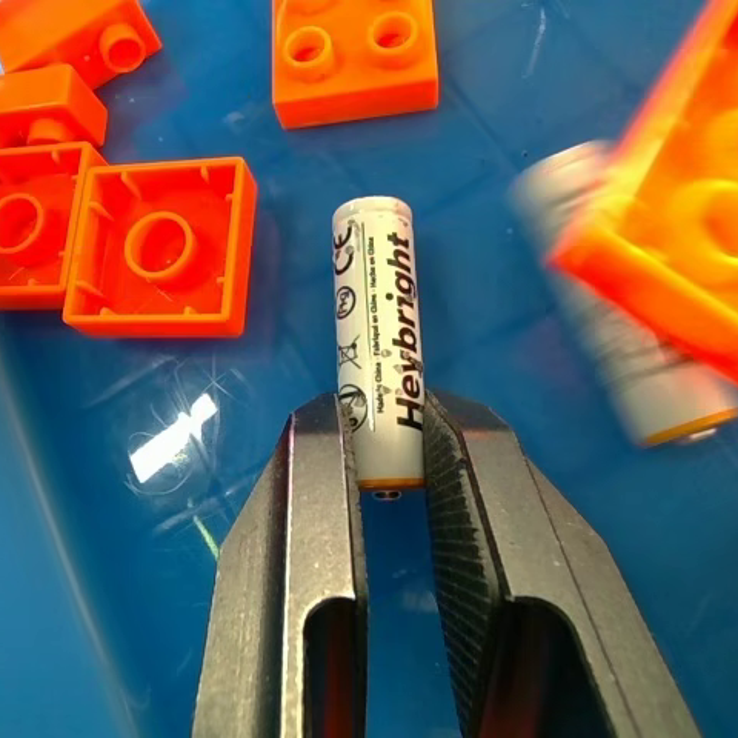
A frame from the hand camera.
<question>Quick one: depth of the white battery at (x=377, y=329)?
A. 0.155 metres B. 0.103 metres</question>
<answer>B. 0.103 metres</answer>
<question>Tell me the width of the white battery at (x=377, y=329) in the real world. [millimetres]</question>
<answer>14 millimetres</answer>
